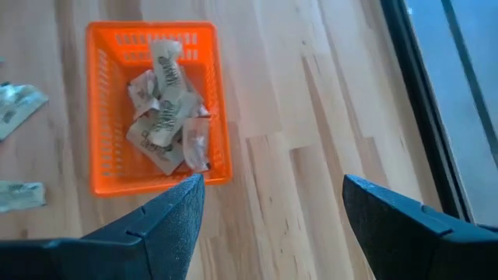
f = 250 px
<question>Find the left/right offset of the small square orange plastic bin at (125,174) relative to the tips of the gripper. A rough figure will do. Answer in a sentence.</question>
<answer>To line the gripper up with the small square orange plastic bin at (125,174), it needs to move 138 mm to the left.</answer>
<question>How far is the small square orange plastic bin at (125,174) from me, looking through this camera? A rough figure will do. Answer in a sentence.</question>
<answer>The camera is separated from the small square orange plastic bin at (125,174) by 253 mm.</answer>
<question>How far apart sideways are the gripper tips and the packet at (196,125), and in what direction? A rough figure will do. Answer in a sentence.</question>
<answer>Centering the tool tip on the packet at (196,125) calls for a sideways translation of 69 mm to the left.</answer>
<question>Find the distance between the packet at (196,125) and the camera. A rough figure will do. Answer in a sentence.</question>
<answer>The distance between the camera and the packet at (196,125) comes out to 263 mm.</answer>
